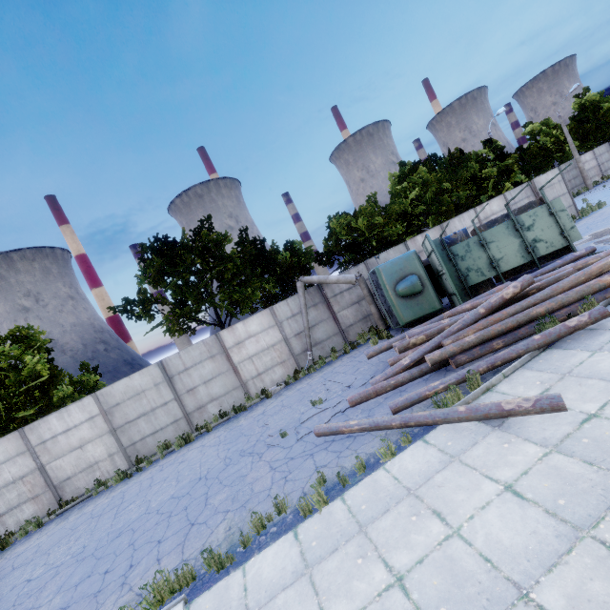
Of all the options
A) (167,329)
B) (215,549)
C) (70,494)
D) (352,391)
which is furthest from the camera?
(167,329)

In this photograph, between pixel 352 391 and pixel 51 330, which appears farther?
pixel 51 330

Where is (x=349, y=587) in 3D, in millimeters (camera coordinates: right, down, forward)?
(591, 3771, 4070)

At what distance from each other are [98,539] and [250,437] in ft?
15.8

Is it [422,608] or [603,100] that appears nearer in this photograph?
[422,608]

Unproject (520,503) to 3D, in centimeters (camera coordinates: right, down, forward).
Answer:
(289, 266, 408)

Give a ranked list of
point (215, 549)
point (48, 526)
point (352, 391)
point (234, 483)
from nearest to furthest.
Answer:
point (215, 549)
point (234, 483)
point (352, 391)
point (48, 526)

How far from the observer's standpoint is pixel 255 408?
1353 cm

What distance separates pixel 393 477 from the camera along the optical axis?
5.61 meters

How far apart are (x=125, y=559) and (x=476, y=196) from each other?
27501 mm

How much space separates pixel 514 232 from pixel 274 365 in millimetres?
12636

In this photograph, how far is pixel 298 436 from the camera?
29.3 ft

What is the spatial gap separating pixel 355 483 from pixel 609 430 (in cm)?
414

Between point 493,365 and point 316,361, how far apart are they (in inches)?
357

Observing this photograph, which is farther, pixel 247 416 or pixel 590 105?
pixel 590 105

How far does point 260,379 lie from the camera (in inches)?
601

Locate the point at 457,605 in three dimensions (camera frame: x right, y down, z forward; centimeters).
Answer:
(166, 329, 334)

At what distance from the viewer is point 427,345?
9.08 meters

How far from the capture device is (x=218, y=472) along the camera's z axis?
361 inches

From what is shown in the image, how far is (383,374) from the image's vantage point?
9289mm

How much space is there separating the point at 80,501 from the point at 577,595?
1586cm

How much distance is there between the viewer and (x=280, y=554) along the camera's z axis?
513 cm

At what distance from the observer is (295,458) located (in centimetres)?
785
